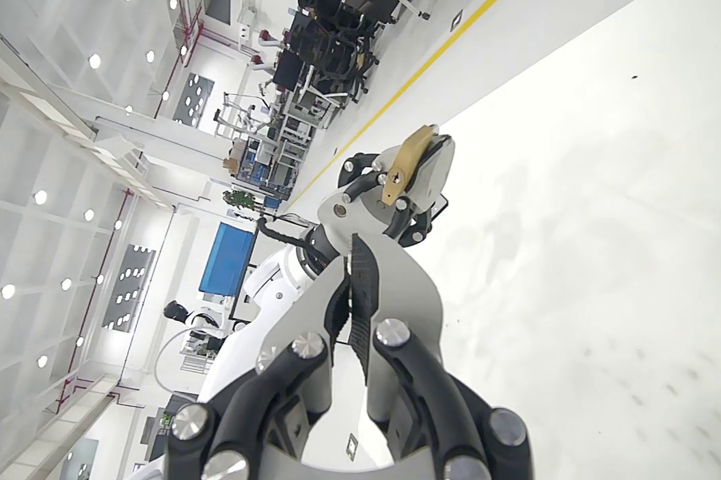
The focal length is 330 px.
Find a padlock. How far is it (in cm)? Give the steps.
Position in the image: (406, 160)
Edge pixels: (384, 202), (426, 125)
Apparent size = √((426 − 384)² + (202 − 125)²) = 88 px
Actual size ≈ 5.5 cm
Depth = focal length × actual size / apparent size = 330 × 5.5 / 88 = 20.6 cm
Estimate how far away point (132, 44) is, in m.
4.535
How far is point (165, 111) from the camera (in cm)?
571.3
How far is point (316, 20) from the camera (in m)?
3.643
